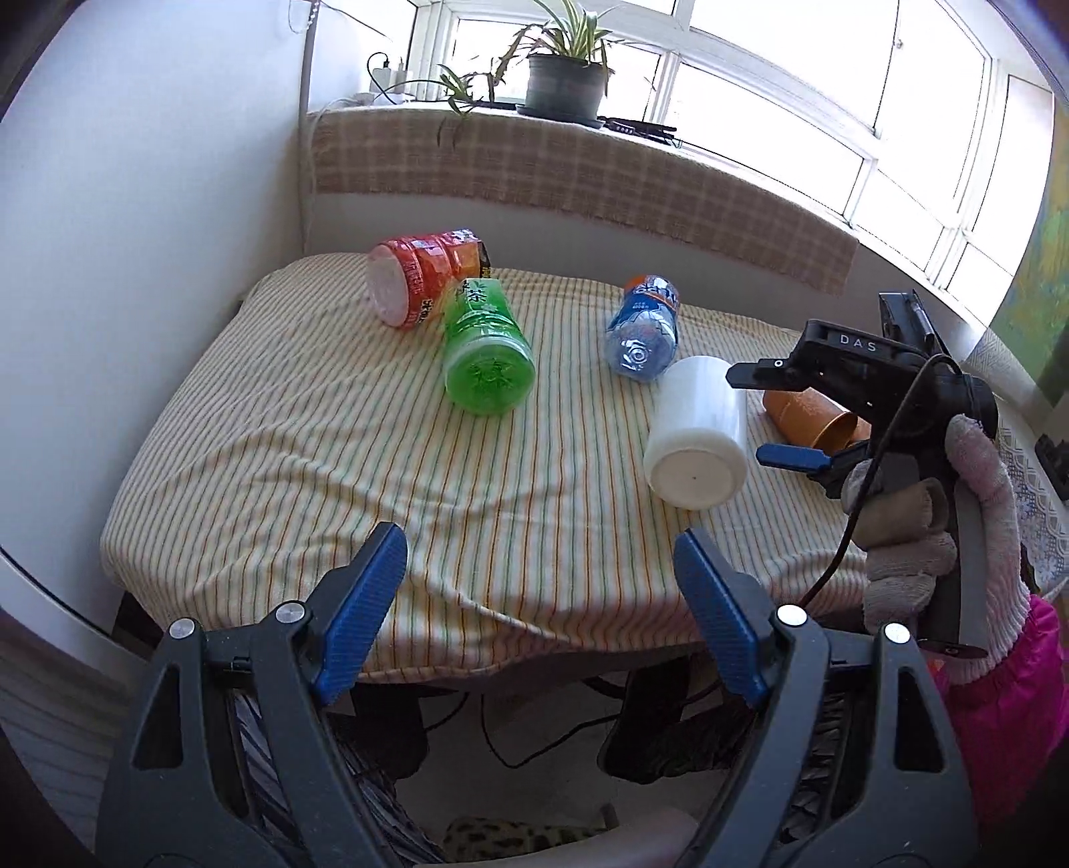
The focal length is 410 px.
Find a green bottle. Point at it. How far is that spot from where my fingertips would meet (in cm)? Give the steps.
Where the fingertips would meet: at (535, 531), depth ≈ 13.1 cm
Green bottle: at (488, 360), depth ≈ 26.7 cm
Forward = object depth - fingertip depth = 26.7 - 13.1 = 13.6 cm
Right of the fingertips ≈ -3.1 cm
Down from the fingertips ≈ -7.7 cm
Total distance = sqrt(forward^2 + right^2 + down^2) = sqrt(13.6^2 + (-3.1)^2 + (-7.7)^2) = 15.9 cm
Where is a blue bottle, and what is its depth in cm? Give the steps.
Pixel: (640, 336)
Edges: (615, 316), (677, 338)
Size in the image = sqrt((677 - 615)^2 + (338 - 316)^2) = 66 px
Physical size ≈ 5.6 cm
Distance from the camera = focal length * physical size / size in the image = 410 * 5.6 / 66 = 34.8 cm
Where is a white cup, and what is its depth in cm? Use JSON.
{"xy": [695, 447], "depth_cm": 22.6}
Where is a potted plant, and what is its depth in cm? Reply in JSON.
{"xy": [554, 79], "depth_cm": 45.8}
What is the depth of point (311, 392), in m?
0.278
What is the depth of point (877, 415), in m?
0.168
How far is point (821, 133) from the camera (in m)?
0.902
